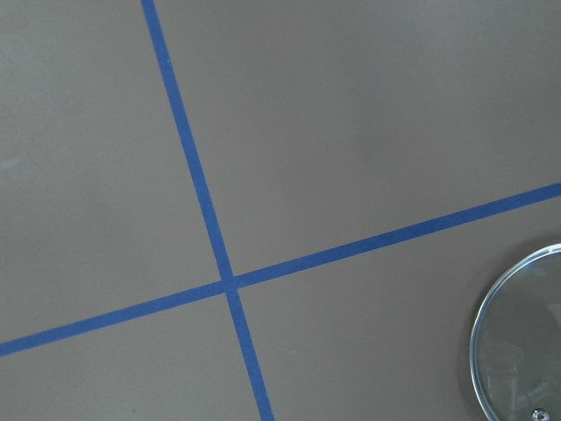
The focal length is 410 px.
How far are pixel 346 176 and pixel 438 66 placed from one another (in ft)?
0.37

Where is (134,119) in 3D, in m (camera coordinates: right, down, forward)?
(-0.117, -0.074, 0.326)

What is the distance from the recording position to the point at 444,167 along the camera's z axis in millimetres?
319

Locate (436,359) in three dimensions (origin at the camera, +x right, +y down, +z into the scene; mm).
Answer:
(121, 114, 317)

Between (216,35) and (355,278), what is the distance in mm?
223

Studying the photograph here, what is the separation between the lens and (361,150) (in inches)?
12.64

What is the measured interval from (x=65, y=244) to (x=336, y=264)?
0.711ft

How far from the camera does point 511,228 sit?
317 millimetres

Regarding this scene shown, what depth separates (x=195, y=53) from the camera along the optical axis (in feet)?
1.07

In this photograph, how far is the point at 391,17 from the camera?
32.3 centimetres

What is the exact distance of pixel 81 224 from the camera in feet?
1.07

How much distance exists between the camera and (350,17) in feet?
1.06

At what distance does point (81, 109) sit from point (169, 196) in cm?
10.1

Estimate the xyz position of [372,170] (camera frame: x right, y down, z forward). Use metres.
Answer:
(0.072, -0.033, 0.321)

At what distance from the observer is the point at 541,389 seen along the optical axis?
31.4 cm

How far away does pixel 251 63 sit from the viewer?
0.33 m

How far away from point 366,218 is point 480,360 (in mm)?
141

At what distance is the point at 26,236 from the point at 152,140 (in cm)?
12.7
